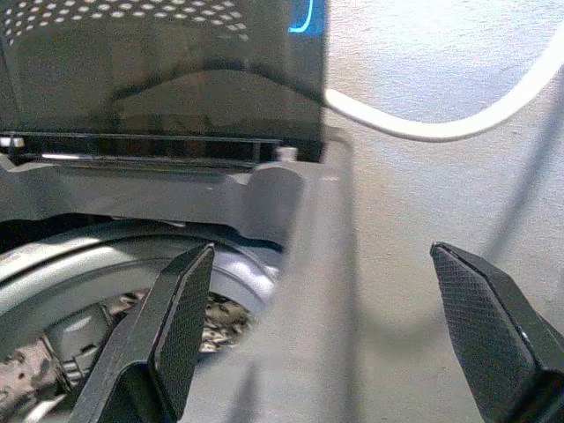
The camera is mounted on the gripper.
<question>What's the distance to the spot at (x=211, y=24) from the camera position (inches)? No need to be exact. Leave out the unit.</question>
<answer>13</answer>
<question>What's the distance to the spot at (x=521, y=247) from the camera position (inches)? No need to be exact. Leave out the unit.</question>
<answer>20</answer>
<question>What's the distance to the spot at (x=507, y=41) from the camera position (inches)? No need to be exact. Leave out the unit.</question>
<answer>16</answer>
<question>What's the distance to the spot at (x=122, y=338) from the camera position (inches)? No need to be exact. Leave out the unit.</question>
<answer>3</answer>
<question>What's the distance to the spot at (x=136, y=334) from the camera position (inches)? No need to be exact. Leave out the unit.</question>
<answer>3</answer>
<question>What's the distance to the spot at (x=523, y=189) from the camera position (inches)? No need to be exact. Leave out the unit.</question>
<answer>18</answer>
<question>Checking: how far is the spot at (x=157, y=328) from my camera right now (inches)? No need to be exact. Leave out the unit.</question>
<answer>3</answer>
